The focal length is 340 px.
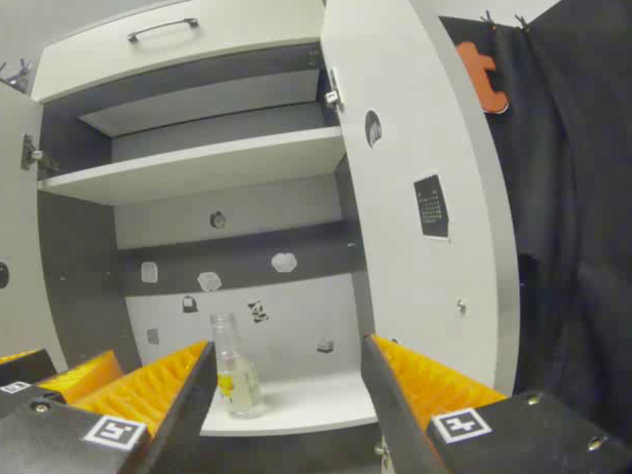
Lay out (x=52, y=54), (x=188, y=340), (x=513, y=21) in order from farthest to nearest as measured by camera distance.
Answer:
(x=513, y=21)
(x=188, y=340)
(x=52, y=54)

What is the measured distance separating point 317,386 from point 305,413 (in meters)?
0.130

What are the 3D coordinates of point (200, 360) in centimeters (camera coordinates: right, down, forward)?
(-4.8, 6.1, 12.5)

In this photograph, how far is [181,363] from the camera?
11.9 centimetres

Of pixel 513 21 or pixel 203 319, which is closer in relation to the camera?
pixel 203 319

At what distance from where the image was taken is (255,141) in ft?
1.314

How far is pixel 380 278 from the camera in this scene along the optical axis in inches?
14.53

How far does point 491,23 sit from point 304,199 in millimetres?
961

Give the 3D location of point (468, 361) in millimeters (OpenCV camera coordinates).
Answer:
(100, 93, 183)

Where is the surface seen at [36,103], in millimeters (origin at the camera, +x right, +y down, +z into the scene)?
(-452, -235, 341)

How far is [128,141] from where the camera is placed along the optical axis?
624 mm

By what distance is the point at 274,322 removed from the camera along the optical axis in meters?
0.681

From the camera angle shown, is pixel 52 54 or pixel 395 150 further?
pixel 52 54

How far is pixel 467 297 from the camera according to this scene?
182 mm

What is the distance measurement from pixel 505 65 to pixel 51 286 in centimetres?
125.8

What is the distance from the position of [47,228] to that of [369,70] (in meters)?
0.526

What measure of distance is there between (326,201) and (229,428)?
1.714ft

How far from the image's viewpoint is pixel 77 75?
1.172 ft

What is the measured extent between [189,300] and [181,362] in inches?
23.38

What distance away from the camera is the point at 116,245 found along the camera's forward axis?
0.632m

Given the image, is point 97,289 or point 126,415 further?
point 97,289

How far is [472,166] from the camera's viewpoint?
153 millimetres

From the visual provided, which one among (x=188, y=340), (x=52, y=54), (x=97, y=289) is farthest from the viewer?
(x=188, y=340)
